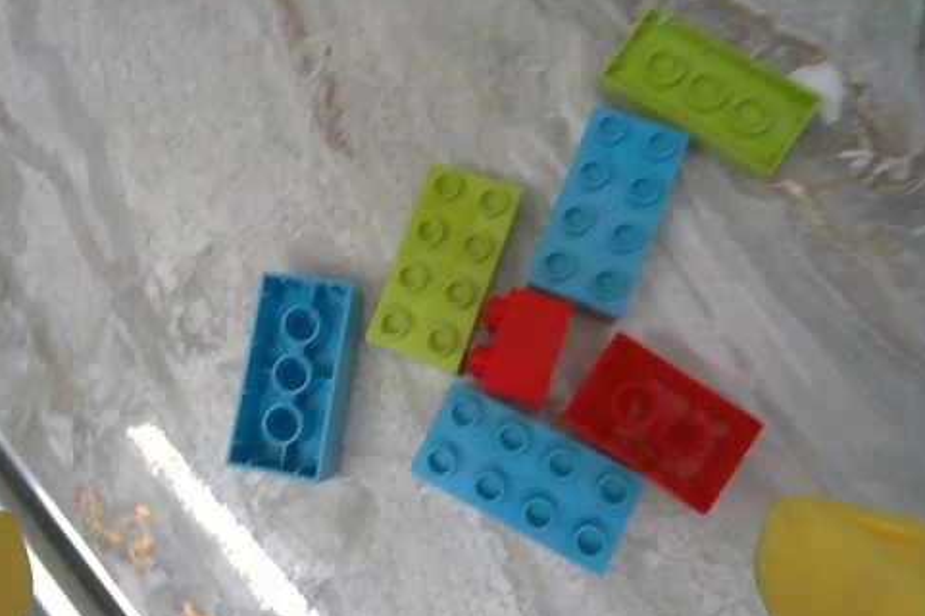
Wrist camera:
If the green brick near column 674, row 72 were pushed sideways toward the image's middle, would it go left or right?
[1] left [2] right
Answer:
1
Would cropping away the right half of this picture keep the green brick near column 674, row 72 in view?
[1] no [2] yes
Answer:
1
